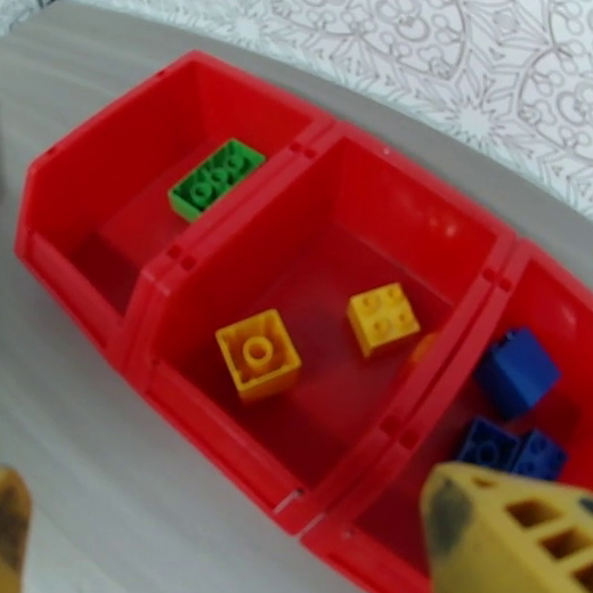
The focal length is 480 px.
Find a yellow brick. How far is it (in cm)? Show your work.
Position in the image: (382, 317)
Edge pixels: (353, 330), (409, 302)
Size in the image = √((409 - 353)² + (330 - 302)²) = 63 px
Real size ≈ 3.6 cm
Depth = focal length × real size / size in the image = 480 × 3.6 / 63 = 27.4 cm
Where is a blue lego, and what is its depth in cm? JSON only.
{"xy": [514, 373], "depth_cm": 21.6}
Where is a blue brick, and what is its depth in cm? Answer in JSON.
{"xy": [489, 447], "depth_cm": 20.9}
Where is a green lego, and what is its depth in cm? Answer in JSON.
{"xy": [211, 180], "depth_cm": 31.4}
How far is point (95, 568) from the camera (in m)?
0.214
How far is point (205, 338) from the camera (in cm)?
26.6
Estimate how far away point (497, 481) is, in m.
0.075
